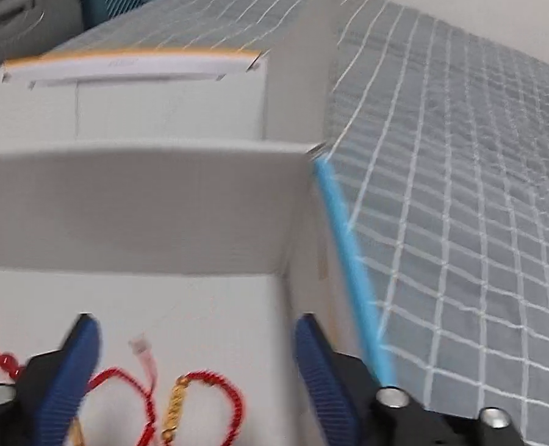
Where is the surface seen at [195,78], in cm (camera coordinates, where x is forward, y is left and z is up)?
(40.4, 8.6, 16.7)

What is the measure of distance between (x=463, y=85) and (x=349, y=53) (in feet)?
0.837

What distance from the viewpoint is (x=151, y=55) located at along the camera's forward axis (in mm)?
389

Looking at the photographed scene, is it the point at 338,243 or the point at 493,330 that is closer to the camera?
the point at 338,243

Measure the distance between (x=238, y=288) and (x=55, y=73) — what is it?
1.099 feet

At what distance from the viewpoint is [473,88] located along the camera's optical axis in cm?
69.2

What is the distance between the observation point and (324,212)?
19.8cm

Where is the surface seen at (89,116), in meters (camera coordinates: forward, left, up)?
(0.386, 0.210, 0.127)

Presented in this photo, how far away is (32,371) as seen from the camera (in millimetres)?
70

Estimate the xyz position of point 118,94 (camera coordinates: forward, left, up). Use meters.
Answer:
(0.389, 0.175, 0.150)

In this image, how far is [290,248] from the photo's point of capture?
10.67 inches

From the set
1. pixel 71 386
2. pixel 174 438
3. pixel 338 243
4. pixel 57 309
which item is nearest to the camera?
pixel 71 386

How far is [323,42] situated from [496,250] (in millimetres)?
294

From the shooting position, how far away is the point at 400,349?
0.857 ft

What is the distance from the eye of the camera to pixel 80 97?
0.379m

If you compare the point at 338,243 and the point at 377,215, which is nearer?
the point at 338,243

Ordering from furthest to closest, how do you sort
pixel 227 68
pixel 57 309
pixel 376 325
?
pixel 227 68
pixel 57 309
pixel 376 325

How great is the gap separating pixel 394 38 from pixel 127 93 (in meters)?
0.664

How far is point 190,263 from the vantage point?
0.271 m

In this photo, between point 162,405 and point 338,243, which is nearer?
point 338,243

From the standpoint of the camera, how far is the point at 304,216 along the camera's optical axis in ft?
0.788

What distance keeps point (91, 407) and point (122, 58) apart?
36.7 cm

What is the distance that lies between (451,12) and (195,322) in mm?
1080
